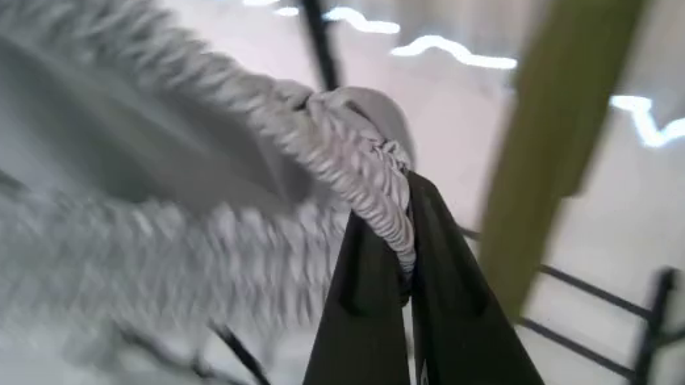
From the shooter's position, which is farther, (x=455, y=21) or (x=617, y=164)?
(x=455, y=21)

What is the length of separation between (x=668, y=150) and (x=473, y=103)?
0.55m

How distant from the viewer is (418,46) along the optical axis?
4.863 feet

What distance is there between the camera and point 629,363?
86.3 centimetres

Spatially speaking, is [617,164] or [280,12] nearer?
[617,164]

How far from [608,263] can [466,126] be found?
0.54 m

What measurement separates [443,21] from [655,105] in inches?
27.00

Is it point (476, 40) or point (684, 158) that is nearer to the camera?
point (684, 158)

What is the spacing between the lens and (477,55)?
141.0cm

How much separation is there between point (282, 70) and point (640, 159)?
1169 mm

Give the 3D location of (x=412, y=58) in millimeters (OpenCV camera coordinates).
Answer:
(246, -468, 1467)

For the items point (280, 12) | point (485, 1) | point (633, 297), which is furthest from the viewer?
point (280, 12)

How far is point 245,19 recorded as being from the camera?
1.73 meters

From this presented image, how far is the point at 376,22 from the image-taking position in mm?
1571

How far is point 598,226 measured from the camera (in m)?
1.03

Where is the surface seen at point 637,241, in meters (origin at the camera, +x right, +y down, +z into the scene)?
(0.722, 0.119, 0.995)

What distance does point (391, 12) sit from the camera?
4.748ft

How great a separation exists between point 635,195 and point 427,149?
1.834 feet

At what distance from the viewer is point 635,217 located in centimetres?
102.5

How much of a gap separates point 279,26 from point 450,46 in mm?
676

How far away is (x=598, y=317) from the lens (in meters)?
0.92

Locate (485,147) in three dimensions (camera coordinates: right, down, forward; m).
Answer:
(0.423, -0.132, 1.226)

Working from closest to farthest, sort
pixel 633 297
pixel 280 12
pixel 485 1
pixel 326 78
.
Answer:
pixel 326 78 → pixel 633 297 → pixel 485 1 → pixel 280 12
